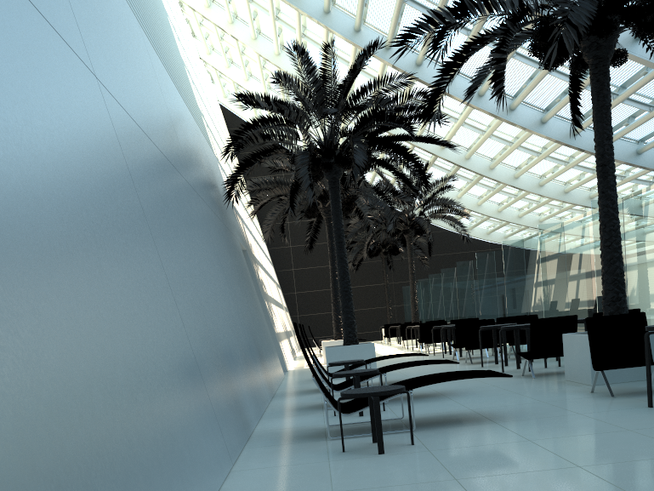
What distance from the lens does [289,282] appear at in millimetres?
40184

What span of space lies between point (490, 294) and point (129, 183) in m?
16.0

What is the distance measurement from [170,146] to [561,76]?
1224 centimetres

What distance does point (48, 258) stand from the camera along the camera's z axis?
332 centimetres

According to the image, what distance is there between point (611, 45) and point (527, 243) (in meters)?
7.97

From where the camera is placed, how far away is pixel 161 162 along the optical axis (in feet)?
27.7

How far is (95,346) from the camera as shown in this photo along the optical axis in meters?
3.49

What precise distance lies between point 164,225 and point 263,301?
40.6ft

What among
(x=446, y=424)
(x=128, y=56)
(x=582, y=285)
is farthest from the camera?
(x=582, y=285)

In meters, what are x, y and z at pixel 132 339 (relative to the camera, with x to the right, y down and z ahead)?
(-1.12, 0.53, 4.24)

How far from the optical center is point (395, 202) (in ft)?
93.1

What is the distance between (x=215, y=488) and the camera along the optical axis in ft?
16.3

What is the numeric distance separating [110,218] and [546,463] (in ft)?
10.9

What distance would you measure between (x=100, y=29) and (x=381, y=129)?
872 cm

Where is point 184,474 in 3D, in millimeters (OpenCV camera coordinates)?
(-851, 1332, 4226)

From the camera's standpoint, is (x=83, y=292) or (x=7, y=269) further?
(x=83, y=292)

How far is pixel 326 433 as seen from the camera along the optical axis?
7.35 m

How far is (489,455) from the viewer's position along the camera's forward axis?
536cm

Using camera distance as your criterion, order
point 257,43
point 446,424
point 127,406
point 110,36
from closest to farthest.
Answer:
point 127,406 < point 446,424 < point 110,36 < point 257,43

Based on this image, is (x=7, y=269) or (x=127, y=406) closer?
(x=7, y=269)

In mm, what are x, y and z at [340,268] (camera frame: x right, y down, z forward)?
(280, 478, 15584)

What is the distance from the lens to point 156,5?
56.6 feet

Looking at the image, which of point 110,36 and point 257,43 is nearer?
point 110,36
